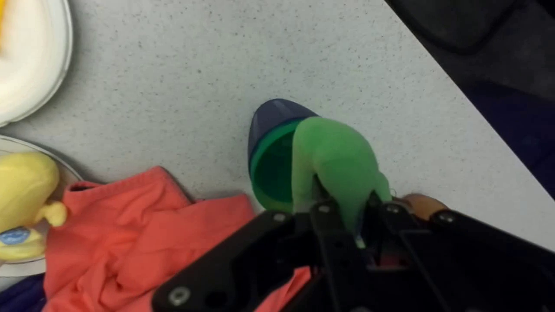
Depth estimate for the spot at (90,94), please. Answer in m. 0.263 m
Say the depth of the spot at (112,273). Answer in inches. 11.9 in
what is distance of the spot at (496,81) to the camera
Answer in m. 1.398 m
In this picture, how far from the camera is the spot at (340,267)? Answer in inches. 3.5 in
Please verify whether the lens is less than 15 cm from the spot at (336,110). no
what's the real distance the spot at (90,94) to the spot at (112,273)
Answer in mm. 167 mm
